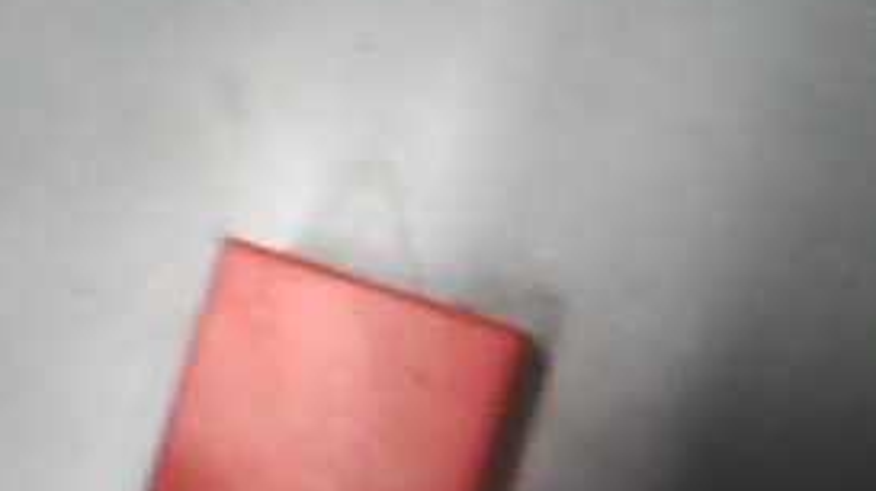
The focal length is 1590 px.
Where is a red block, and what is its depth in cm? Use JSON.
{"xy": [341, 402], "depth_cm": 17.5}
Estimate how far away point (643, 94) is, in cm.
21.3
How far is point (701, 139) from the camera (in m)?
0.212
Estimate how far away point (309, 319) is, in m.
0.176
